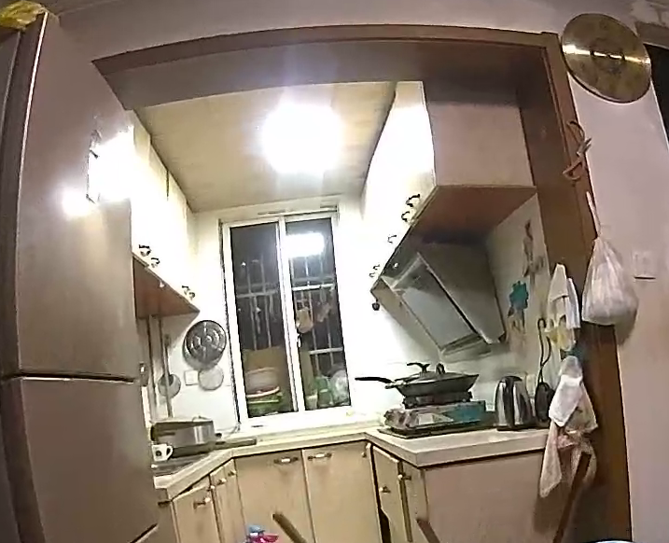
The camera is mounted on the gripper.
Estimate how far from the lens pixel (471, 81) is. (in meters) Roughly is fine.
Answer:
~2.00 m
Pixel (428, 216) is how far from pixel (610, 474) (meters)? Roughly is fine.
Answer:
~1.20 m
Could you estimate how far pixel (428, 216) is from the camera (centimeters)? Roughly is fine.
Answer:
~225 cm
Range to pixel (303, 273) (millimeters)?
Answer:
~3913 mm
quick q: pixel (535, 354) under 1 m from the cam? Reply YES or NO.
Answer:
NO
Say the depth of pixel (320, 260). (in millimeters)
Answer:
~3937 mm
